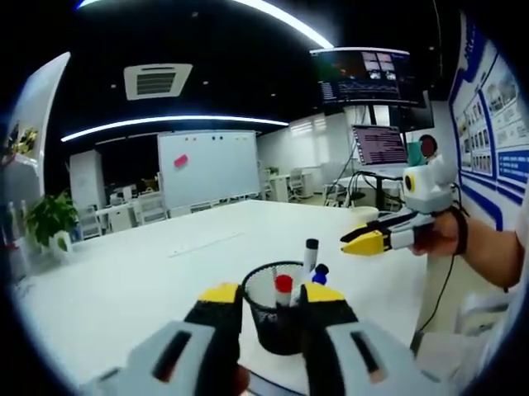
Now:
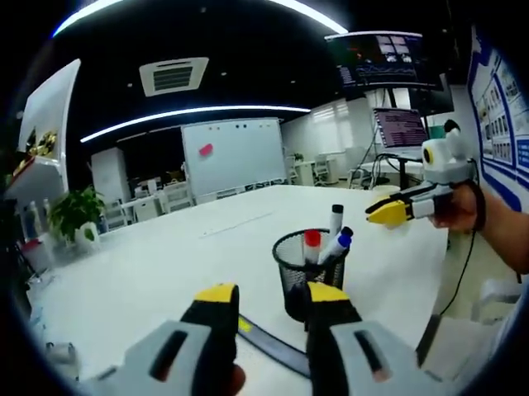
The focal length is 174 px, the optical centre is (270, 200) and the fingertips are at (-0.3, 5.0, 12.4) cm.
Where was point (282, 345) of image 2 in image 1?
[259, 379]
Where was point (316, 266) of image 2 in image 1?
[288, 308]
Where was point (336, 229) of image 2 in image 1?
[311, 265]
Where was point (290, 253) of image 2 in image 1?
[261, 292]
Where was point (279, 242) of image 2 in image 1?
[250, 275]
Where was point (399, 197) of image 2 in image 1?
[377, 226]
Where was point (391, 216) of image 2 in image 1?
[368, 246]
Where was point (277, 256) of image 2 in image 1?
[246, 294]
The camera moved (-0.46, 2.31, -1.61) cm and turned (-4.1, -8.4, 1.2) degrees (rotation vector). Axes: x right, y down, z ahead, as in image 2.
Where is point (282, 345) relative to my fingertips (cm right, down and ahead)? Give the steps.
In image 1: (259, 379)
Lens distortion: too large to triangulate
Depth ≈ 13.7 cm
Right of the camera ≈ 1.2 cm
Down from the camera ≈ 15.5 cm
From the fingertips = (right, down, depth) − fingertips = (1.2, 15.5, 13.7) − (-0.3, 5.0, 12.4) = (1.5, 10.5, 1.3) cm
If I closed now, would that point be between the fingertips? no
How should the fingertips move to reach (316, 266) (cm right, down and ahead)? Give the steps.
In image 1: (288, 308)
Lens distortion: too large to triangulate
Depth ≈ 14.9 cm
Right of the camera ≈ 4.2 cm
Down from the camera ≈ 6.1 cm
From the fingertips = (right, down, depth) − fingertips = (4.2, 6.1, 14.9) − (-0.3, 5.0, 12.4) = (4.5, 1.1, 2.5) cm
If I closed now, would that point be between the fingertips? no
